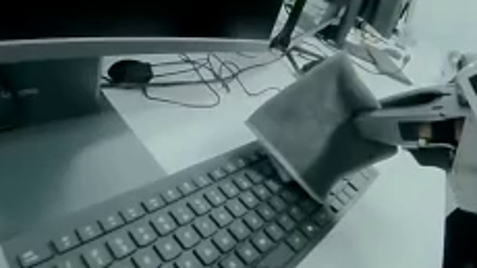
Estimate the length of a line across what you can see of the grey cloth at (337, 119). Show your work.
Physical size ≈ 12.3 cm
Opposite edges: (277, 161), (373, 96)
Apparent size = √((373 − 277)² + (161 − 96)²) = 116 px
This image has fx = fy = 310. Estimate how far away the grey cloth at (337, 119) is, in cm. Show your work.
Depth = focal length × physical size ÷ apparent size = 310 × 12.3 ÷ 116 = 32.9 cm
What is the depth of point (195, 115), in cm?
42.5
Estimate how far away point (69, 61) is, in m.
0.283
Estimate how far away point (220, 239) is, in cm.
24.5
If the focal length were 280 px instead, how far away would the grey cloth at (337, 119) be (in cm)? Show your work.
Depth = focal length × physical size ÷ apparent size = 280 × 12.3 ÷ 116 = 29.7 cm
